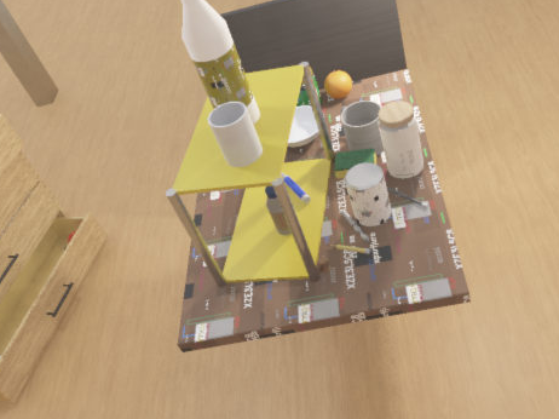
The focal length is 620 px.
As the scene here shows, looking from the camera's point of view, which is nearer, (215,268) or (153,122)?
(215,268)

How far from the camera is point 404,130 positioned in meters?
1.202

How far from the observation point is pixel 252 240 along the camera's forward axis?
128.5 cm

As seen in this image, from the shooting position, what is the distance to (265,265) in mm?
1225

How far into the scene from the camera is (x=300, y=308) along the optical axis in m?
1.138

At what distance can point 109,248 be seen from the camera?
234.4cm

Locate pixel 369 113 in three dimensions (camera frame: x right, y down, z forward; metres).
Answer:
(0.201, -0.215, 1.393)

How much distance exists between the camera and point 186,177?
3.550ft

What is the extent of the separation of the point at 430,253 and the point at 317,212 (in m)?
0.258

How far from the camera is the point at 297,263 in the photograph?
120.6cm

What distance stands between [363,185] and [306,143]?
1.056 feet

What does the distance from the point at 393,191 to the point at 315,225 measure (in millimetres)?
176

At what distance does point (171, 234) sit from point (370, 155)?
3.792 ft

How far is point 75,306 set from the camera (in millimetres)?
2179

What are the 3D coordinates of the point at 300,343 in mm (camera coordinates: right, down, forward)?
(62, 388, 1810)
